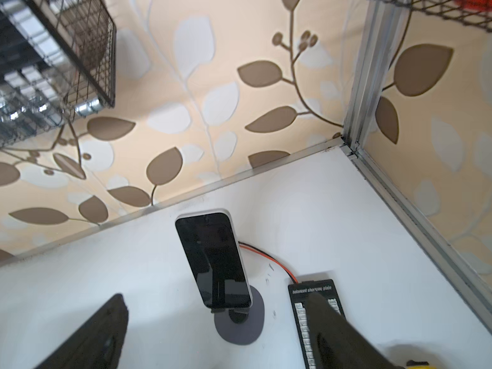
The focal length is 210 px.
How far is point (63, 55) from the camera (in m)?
0.158
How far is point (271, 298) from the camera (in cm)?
34.6
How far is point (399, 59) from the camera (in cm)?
34.7
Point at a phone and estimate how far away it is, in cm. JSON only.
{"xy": [206, 232], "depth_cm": 25.5}
